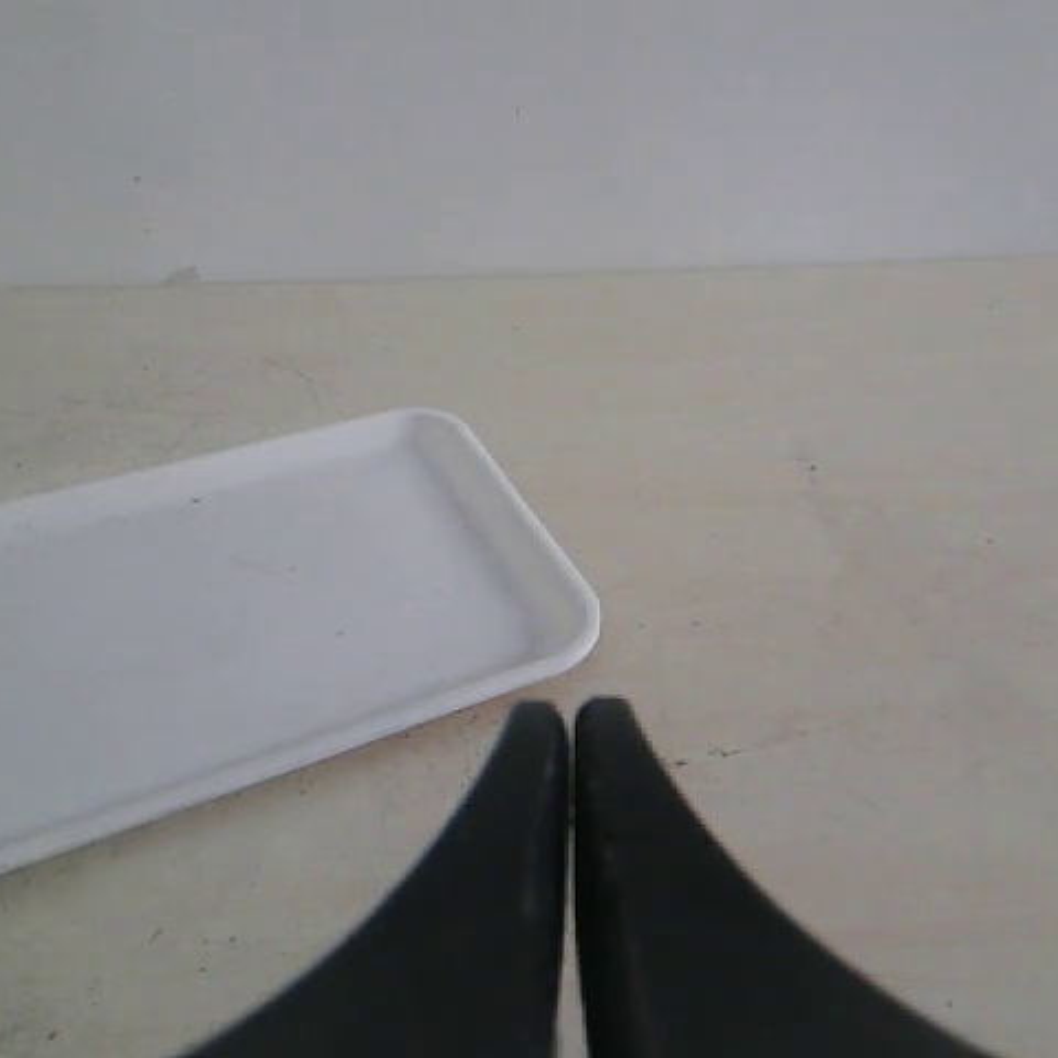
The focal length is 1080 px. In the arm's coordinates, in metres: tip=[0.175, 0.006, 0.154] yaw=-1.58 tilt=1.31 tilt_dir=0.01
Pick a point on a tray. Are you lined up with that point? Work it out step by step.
Tray: at (541, 640)
Going straight down, the gripper lands: below the image
Gap right in the image ≈ -0.016 m
Gap up in the image ≈ 0.210 m
Image right, in the arm's axes = (cos(yaw), sin(yaw)) = (cos(-1.58), sin(-1.58)) = (-0.009, -1.000)
Image up, in the arm's axes = (-sin(yaw), cos(yaw)) = (1.000, -0.009)
Move = gap right × image right + gap up × image up = -0.016 × (-0.009, -1.000) + 0.210 × (1.000, -0.009) = (0.210, 0.014) m
Goal = tip + move = (0.175, 0.006) + (0.210, 0.014) = (0.385, 0.020) m
Length of the move = √(0.210² + 0.014²) = 0.210 m
Lined up (within 0.02 m)? 0.210 ≥ 0.02, so no
